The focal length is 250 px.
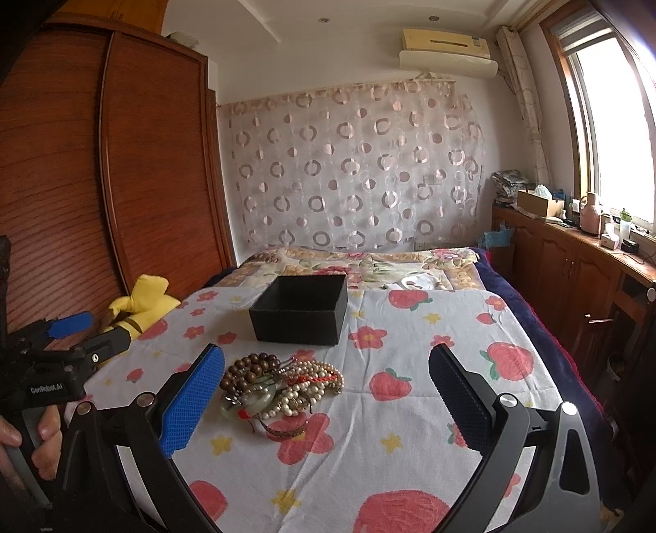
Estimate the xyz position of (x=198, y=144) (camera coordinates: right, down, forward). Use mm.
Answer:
(-708, -726, 1125)

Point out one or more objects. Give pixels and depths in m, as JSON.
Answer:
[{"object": "strawberry-print bedspread", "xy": [410, 443], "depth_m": 0.190}, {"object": "open black box", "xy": [301, 316], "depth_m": 0.334}]

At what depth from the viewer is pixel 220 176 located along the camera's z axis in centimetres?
211.2

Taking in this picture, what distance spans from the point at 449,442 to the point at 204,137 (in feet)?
5.174

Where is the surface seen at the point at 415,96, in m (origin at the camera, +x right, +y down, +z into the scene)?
(0.738, -1.499, 1.621)

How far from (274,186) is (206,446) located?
7.309 ft

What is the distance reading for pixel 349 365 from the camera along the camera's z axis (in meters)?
0.306

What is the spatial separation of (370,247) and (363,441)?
209.7cm

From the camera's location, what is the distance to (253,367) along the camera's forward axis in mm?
271

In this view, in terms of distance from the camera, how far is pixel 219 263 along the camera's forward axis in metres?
1.408

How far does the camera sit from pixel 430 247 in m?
2.104

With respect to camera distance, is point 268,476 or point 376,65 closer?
point 268,476

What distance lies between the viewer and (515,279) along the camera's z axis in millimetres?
1491

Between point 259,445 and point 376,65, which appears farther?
point 376,65

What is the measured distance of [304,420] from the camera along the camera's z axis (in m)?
0.232

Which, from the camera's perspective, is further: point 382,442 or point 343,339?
point 343,339

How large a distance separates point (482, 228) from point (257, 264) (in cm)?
189.1

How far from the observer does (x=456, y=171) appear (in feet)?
5.864
